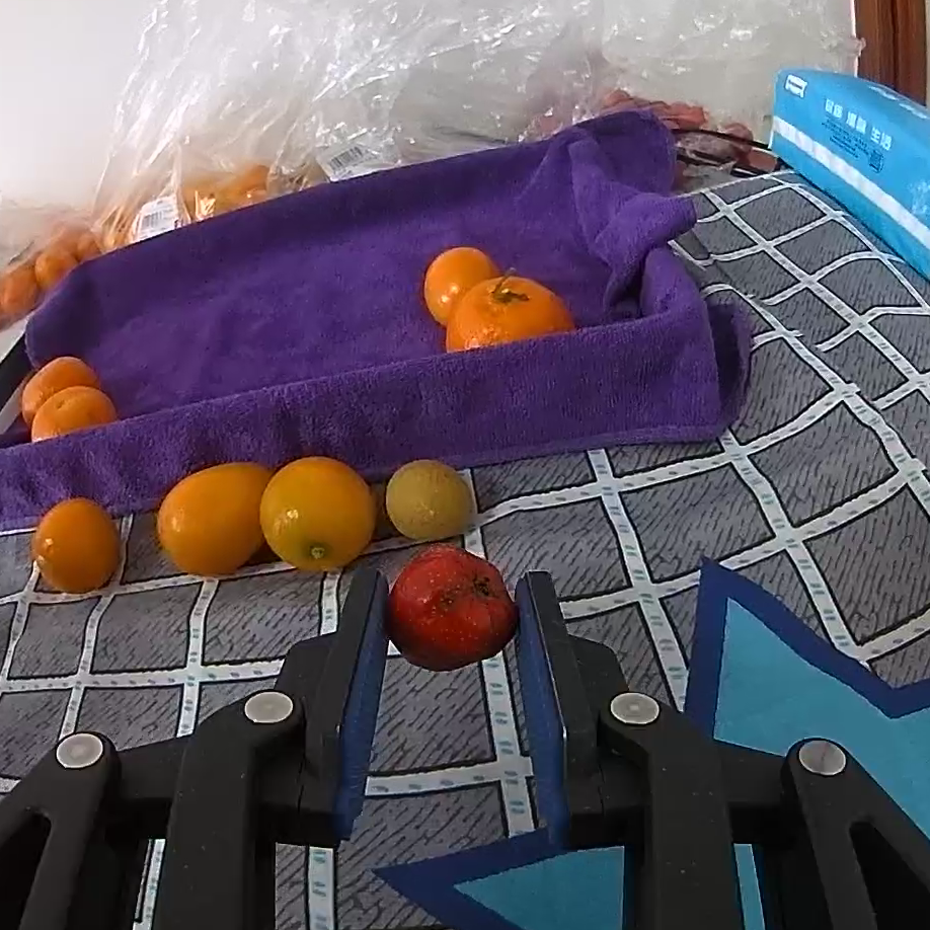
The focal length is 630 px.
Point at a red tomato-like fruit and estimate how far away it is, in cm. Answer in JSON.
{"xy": [451, 619], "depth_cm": 10.6}
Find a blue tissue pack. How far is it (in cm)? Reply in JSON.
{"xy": [912, 188], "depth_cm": 20.3}
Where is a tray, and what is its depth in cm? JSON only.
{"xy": [339, 416], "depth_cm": 18.8}
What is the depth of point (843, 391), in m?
0.168
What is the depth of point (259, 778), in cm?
6.6
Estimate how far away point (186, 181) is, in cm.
39.8
